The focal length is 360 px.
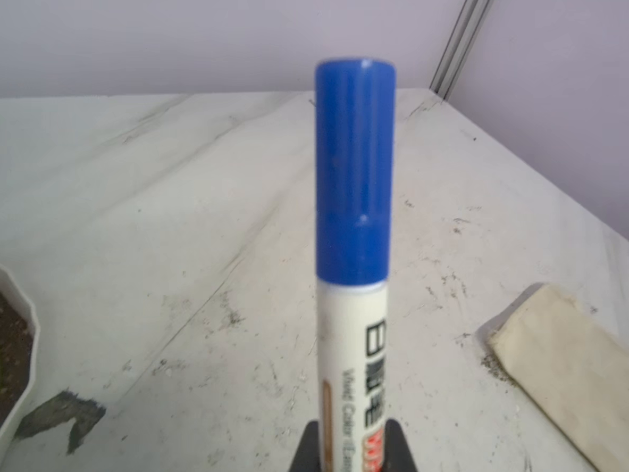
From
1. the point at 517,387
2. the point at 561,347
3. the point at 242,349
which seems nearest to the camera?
the point at 242,349

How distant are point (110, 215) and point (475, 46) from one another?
61.7cm

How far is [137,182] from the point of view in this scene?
0.965 feet

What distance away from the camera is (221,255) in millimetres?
263

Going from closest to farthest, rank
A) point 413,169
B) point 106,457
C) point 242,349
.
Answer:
point 106,457 → point 242,349 → point 413,169

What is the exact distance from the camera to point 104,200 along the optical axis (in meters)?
0.275

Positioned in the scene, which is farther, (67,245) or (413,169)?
(413,169)

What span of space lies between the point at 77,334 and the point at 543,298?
340mm

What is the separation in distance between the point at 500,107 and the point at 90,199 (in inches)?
23.76

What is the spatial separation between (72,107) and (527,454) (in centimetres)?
43.1

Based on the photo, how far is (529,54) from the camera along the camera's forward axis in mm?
534

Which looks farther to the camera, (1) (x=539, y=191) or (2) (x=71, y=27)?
(1) (x=539, y=191)

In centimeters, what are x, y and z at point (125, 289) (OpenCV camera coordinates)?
(-11.1, 3.0, 23.0)

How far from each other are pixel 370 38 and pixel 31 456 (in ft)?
1.763

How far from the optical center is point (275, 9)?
0.419 m

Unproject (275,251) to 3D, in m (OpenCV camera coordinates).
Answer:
(-0.028, 0.011, 0.277)

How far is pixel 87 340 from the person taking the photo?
20.4 centimetres

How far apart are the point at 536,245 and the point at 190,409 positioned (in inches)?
14.24

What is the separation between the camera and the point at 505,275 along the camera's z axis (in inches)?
12.57

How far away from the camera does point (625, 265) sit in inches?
15.02

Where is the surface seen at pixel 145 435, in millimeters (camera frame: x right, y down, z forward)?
(-78, 88, 179)

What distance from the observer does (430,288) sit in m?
0.288

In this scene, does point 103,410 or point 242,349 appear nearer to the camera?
point 103,410
